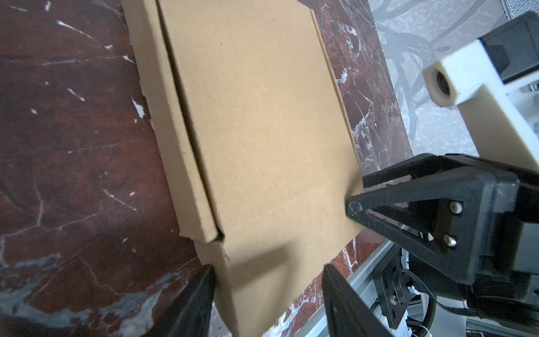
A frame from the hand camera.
Operator: Horizontally speaking, is the cardboard box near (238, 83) right of the tool tip?
A) No
B) Yes
Robot: A
Operator: in the cam frame, jaws up or down toward the cardboard box
A) up
B) down
Robot: A
Operator: How far away along the pointing direction is the cardboard box from the gripper fingertips?
A) 10 centimetres
B) 6 centimetres
Robot: B
